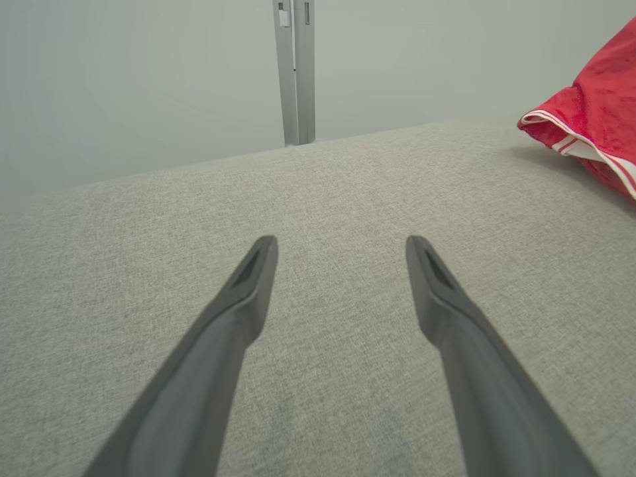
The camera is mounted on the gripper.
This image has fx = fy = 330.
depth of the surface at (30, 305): 7.6 inches
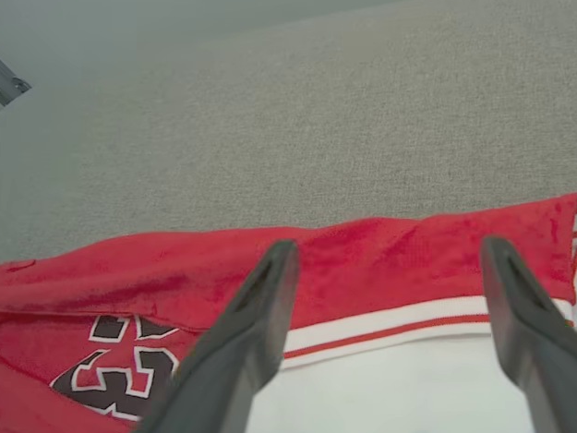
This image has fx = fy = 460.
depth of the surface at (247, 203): 12.6 inches
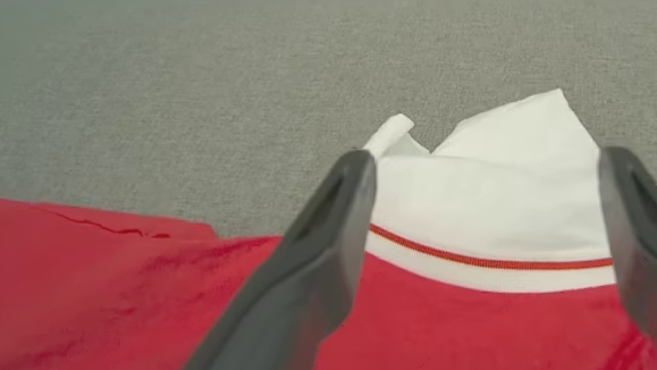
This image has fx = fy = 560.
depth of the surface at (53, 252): 12.5 inches
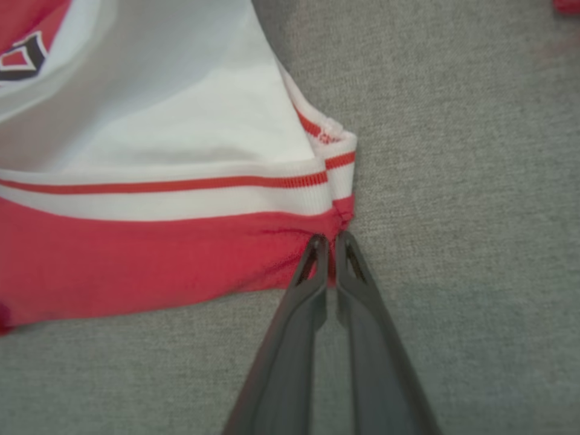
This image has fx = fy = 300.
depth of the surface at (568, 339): 3.2 inches
